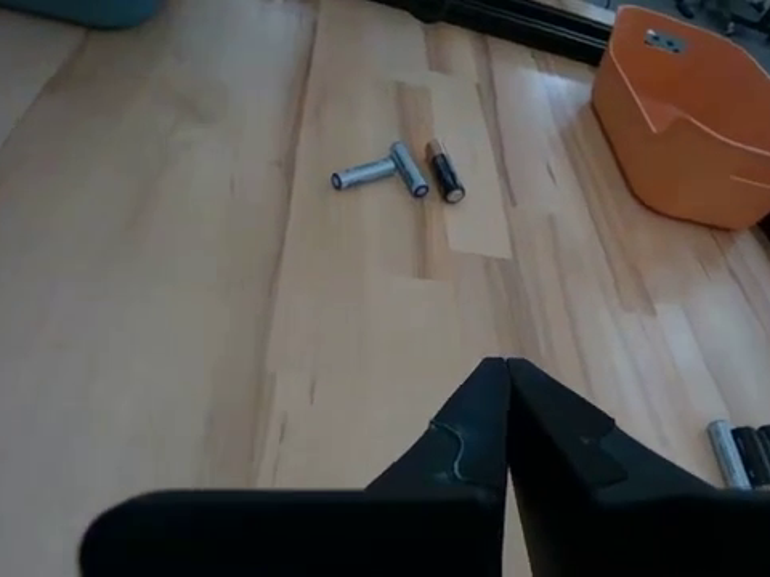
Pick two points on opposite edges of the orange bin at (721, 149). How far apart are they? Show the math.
Real size ≈ 20.2 cm
Opposite edges: (613, 31), (767, 211)
Apparent size = √((767 − 613)² + (211 − 31)²) = 237 px
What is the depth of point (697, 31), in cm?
46.8
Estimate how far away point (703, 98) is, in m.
0.50
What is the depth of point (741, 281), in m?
0.39
